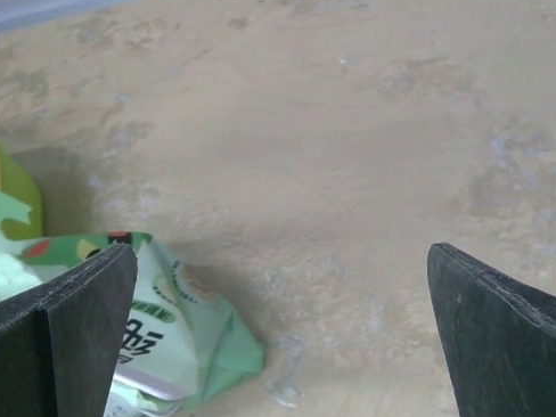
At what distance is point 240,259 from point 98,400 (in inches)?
13.73

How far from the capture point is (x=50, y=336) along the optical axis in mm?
97

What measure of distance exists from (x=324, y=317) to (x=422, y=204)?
0.426ft

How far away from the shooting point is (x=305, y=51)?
0.513 meters

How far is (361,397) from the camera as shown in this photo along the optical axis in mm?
402

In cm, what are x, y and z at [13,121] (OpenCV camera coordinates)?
(-33.2, -11.0, 62.1)

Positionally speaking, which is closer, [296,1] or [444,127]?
[444,127]

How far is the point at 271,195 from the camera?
18.86 inches

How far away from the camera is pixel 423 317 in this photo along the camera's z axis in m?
0.404

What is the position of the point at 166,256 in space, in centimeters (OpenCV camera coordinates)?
(-9.1, 4.0, 41.0)

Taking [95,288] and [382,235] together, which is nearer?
[95,288]

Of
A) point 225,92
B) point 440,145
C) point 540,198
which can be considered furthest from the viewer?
point 225,92

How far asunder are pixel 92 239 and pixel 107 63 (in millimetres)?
280

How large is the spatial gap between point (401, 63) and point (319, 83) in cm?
8.2

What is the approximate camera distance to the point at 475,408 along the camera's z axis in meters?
0.114

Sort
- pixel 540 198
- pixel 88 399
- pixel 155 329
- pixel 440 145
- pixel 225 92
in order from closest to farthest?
pixel 88 399
pixel 155 329
pixel 540 198
pixel 440 145
pixel 225 92

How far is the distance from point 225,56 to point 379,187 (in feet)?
0.764

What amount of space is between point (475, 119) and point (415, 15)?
0.421 feet

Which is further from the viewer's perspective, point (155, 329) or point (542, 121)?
point (542, 121)

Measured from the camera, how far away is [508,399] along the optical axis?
96 millimetres

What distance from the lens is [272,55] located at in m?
0.525

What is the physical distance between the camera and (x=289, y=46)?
521mm

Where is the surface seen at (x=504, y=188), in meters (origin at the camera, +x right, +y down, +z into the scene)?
(0.191, -0.017, 0.412)
